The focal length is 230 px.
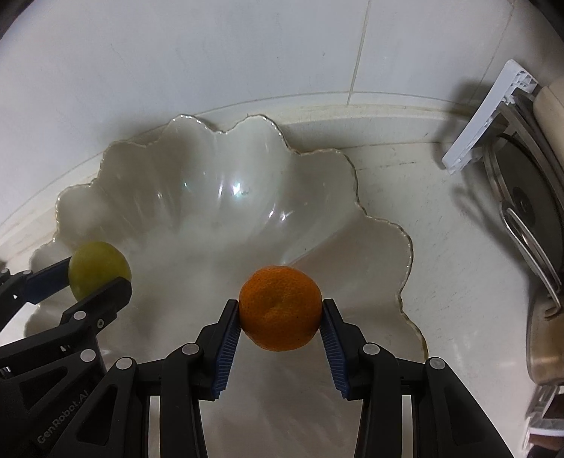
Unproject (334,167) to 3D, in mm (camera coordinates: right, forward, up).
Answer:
(32, 137, 38)

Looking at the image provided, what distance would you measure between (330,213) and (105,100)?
188mm

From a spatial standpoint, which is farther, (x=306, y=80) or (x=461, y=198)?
(x=461, y=198)

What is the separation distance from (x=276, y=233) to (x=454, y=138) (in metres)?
0.288

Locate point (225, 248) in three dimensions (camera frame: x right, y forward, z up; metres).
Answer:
(-0.044, 0.177, -0.015)

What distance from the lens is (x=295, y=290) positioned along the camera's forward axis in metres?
0.103

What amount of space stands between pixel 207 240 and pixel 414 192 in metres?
0.206

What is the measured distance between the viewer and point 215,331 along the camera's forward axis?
0.086m

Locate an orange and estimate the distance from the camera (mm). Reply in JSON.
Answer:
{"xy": [280, 307], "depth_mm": 99}

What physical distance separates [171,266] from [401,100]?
27.2 centimetres

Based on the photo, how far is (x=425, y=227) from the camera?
0.195 m

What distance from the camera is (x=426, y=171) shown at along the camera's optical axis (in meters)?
0.224

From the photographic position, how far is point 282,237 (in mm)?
167

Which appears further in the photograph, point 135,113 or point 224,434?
point 135,113

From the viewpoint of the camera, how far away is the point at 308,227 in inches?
6.07

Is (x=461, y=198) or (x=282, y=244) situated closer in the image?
(x=282, y=244)

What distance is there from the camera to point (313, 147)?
22.0 centimetres

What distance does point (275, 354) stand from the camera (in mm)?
143
